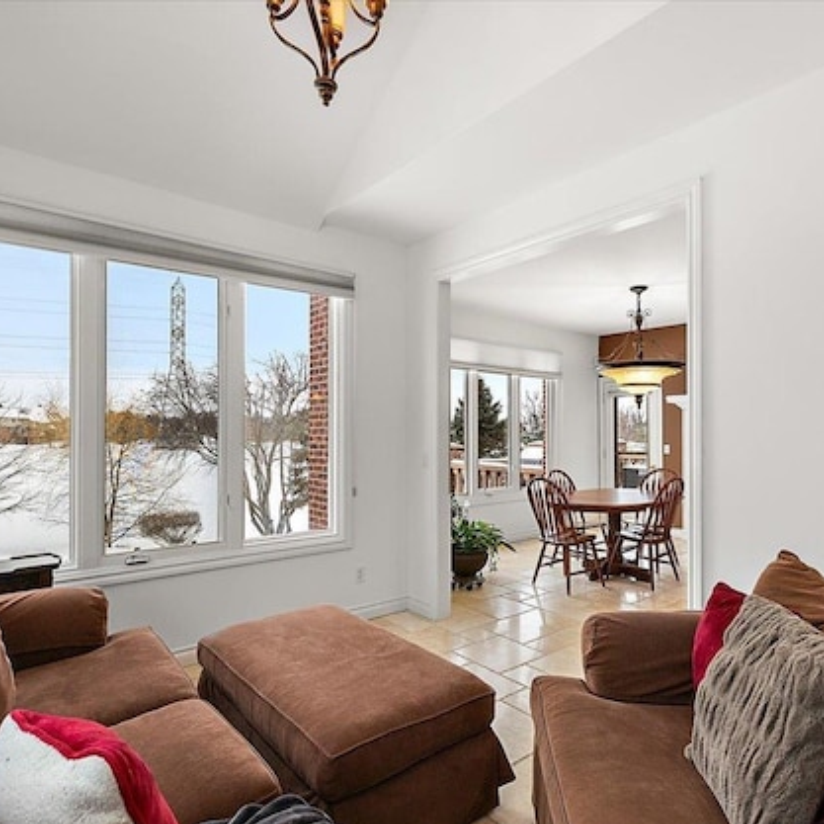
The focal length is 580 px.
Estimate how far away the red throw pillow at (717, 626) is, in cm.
165.8
